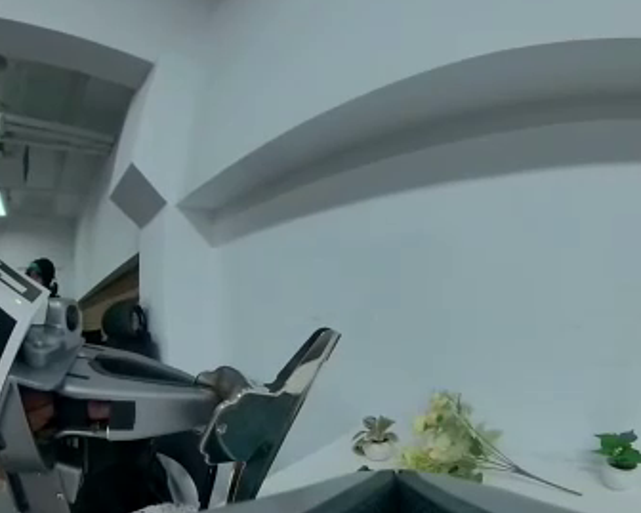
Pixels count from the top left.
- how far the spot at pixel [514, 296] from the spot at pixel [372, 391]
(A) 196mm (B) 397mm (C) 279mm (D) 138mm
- B
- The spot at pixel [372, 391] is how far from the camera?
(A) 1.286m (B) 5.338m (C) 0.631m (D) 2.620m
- C
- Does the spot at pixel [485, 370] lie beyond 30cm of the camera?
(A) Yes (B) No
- A
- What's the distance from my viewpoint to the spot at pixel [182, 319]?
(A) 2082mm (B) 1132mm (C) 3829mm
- B
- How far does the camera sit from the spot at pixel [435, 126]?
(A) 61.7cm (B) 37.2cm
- A
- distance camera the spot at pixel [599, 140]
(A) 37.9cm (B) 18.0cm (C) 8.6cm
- A
